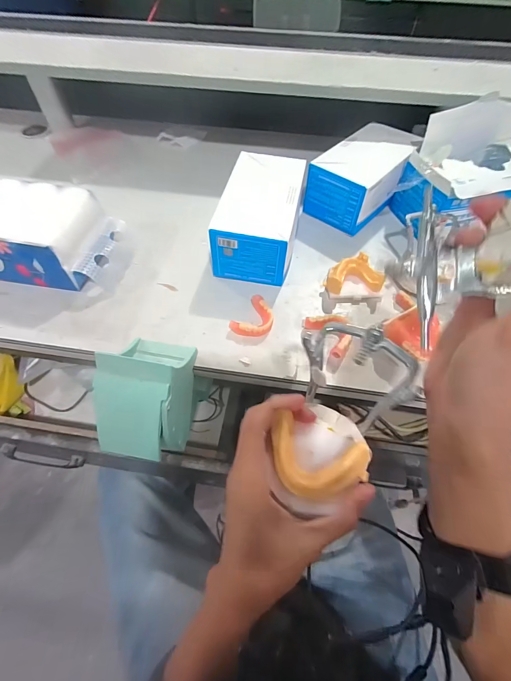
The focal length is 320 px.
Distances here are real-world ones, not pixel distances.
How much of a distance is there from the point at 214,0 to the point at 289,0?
0.356m

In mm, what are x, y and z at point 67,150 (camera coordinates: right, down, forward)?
(-369, -373, 637)

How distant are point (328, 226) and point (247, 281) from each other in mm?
183

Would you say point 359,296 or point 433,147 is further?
point 433,147

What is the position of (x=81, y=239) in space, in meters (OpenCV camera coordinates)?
(-0.230, -0.134, 0.431)

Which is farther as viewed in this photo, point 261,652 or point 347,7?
point 347,7

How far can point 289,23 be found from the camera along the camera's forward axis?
1474 millimetres

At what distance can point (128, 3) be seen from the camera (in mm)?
1617

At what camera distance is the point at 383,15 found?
1.436m

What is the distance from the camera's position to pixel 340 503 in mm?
222

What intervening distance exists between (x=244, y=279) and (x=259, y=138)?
38.8cm

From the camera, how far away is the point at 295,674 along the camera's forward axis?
35.1 centimetres

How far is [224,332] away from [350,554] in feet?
1.247

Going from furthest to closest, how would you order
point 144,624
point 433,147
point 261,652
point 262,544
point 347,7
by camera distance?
1. point 347,7
2. point 433,147
3. point 144,624
4. point 261,652
5. point 262,544

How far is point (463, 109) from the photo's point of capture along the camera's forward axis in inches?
17.61

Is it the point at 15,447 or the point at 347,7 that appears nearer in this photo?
the point at 15,447

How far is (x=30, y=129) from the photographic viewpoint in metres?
0.699

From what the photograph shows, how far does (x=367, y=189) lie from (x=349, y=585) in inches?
21.56

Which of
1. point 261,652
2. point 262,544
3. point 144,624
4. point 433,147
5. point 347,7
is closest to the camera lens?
point 262,544

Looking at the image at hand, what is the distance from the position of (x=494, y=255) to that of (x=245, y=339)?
26.7cm

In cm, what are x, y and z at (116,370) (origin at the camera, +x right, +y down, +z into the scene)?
(-13.2, 2.9, 30.7)

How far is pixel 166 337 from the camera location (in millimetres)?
400

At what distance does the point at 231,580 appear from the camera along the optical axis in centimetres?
21.7
